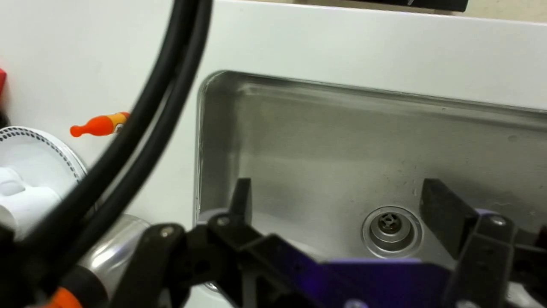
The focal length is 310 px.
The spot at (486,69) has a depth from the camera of 0.401 m.
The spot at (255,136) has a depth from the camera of 0.643 m.
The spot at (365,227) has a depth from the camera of 0.651 m.
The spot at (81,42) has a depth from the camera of 0.535 m.
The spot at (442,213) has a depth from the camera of 0.139 m.
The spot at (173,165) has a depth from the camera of 0.554 m.
